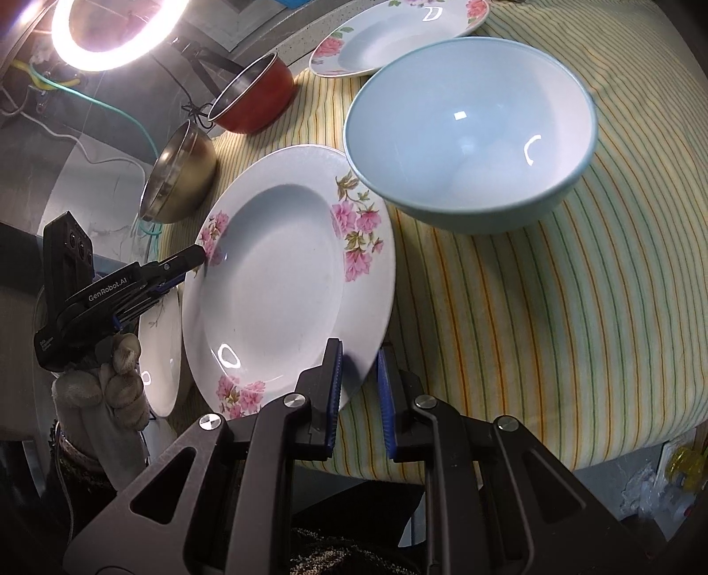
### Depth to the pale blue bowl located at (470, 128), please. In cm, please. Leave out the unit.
12.2

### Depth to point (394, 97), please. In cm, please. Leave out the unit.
11.6

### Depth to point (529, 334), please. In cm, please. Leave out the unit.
10.6

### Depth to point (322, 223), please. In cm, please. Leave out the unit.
16.6

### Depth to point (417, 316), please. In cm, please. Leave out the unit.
13.6

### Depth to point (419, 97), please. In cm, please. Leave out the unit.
11.8

